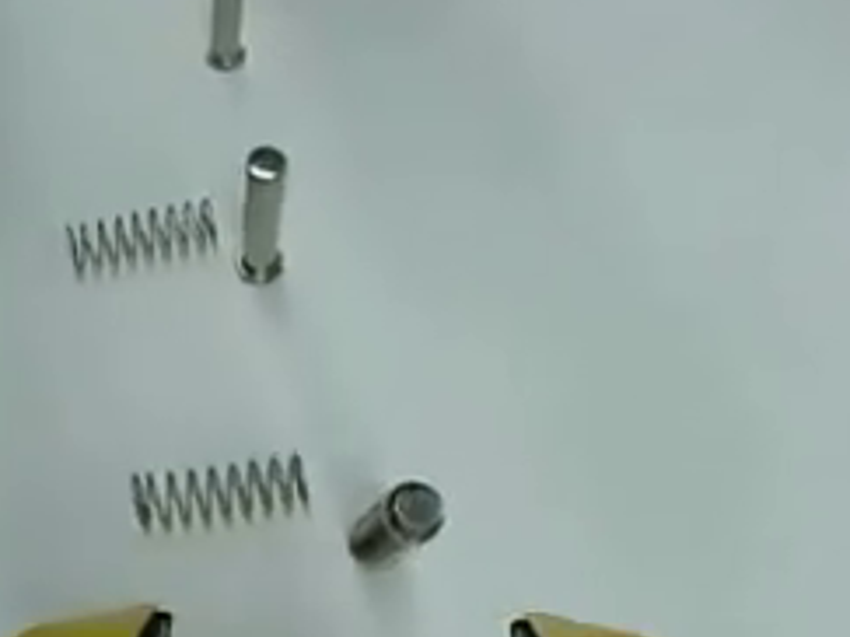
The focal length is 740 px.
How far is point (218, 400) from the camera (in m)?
0.23
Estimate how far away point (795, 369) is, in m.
0.27
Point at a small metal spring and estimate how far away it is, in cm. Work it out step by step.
Location: (271, 488)
Endpoints: (133, 506), (306, 484)
Span in pixels = sqrt((306 - 133)^2 + (506 - 484)^2) = 174 px
True span: about 5.4 cm
Distance from the camera = focal length * true span / span in pixels = 740 * 5.4 / 174 = 23.0 cm
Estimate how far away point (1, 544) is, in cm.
20.3
